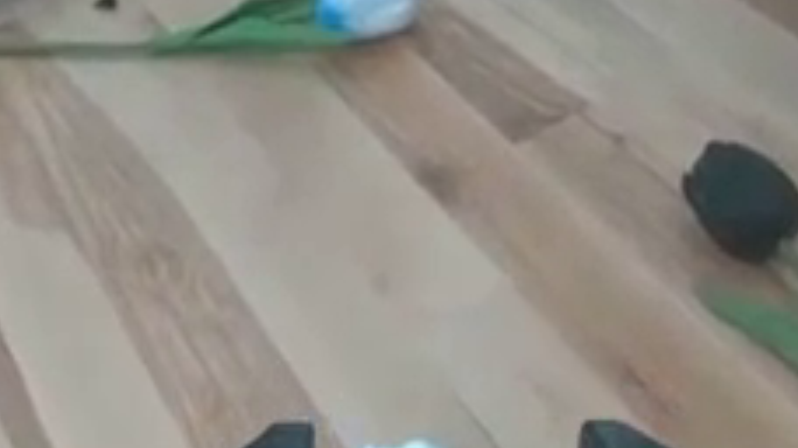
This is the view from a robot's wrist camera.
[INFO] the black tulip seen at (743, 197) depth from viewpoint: 15.8in
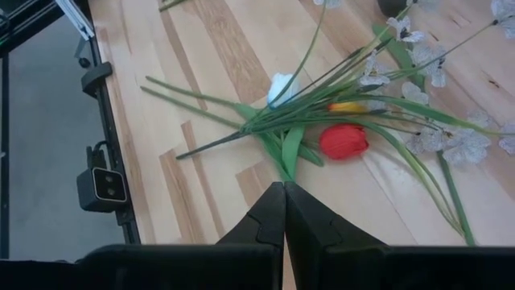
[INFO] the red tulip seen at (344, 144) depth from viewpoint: 10.0in
